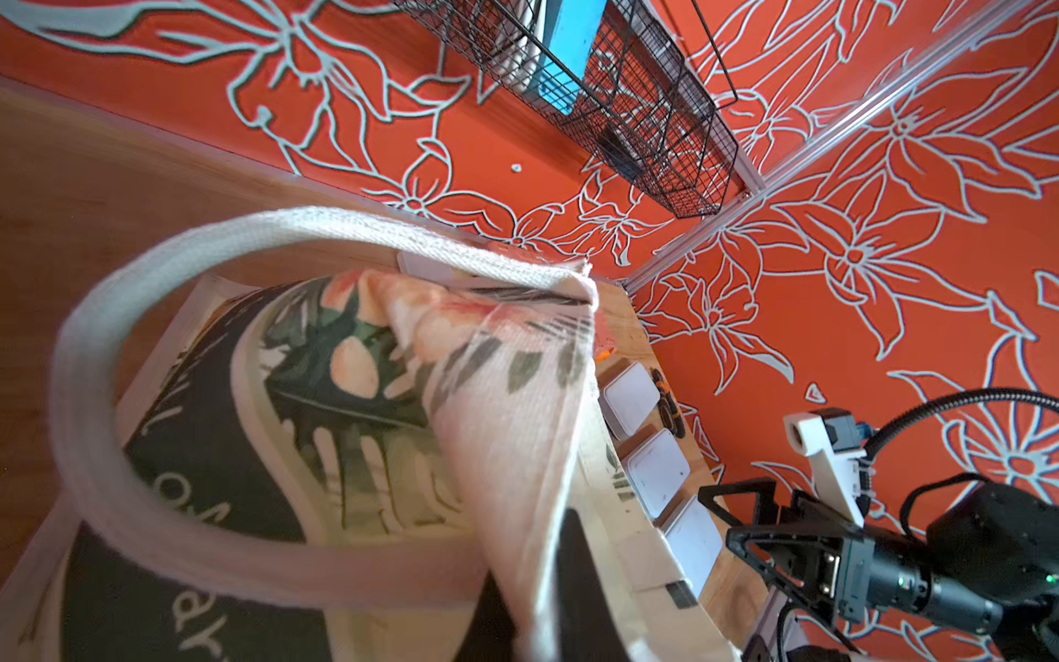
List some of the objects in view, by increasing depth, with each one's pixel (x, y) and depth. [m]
- white plastic box: [694, 539], 0.622 m
- white plastic box: [656, 471], 0.641 m
- white plastic box: [626, 401], 0.691 m

